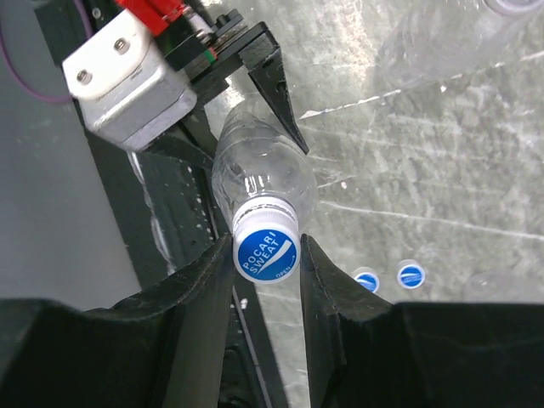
Query: Please tell me how long the cap at <265, 224> is. Reply in plain English.
Result: About 38mm, I think.
Query: How broad is the cap at <265, 224>? Reply in plain English.
Result: Roughly 27mm.
Query: From the camera, how far is the bottle at <263, 178>? Reply in plain English.
Result: Around 165mm.
Query: What depth does the camera see the cap at <265, 224> at? Reply in plain English.
Result: Roughly 134mm.
